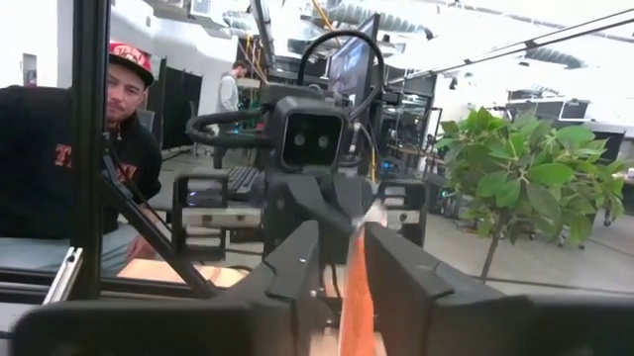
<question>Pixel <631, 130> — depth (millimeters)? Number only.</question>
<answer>4235</answer>
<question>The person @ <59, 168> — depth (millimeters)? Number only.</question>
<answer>1015</answer>
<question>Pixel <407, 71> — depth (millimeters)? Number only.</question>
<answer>5051</answer>
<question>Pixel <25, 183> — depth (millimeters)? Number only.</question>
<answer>1000</answer>
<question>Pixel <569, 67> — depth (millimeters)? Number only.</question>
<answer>4486</answer>
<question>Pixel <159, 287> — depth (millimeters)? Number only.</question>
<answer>594</answer>
